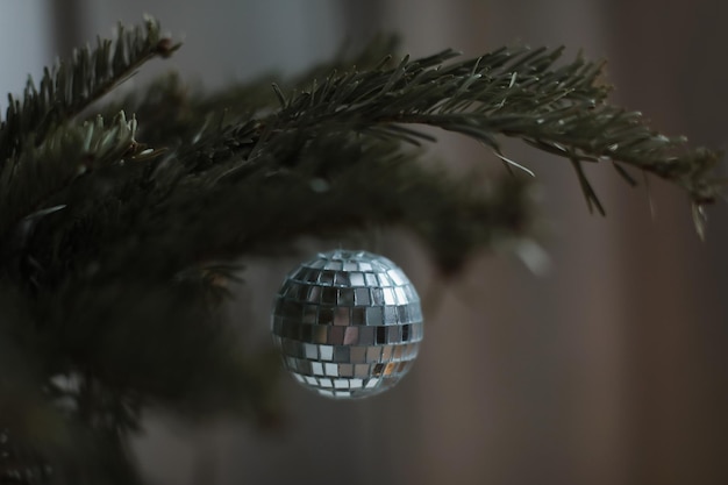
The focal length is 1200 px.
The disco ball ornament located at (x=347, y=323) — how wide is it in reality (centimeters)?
5.1 centimeters
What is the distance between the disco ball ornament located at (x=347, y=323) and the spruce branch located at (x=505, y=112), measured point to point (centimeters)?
8.9 centimeters
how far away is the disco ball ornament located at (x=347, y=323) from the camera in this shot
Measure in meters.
0.402 meters
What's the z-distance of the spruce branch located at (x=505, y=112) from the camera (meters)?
0.370 meters
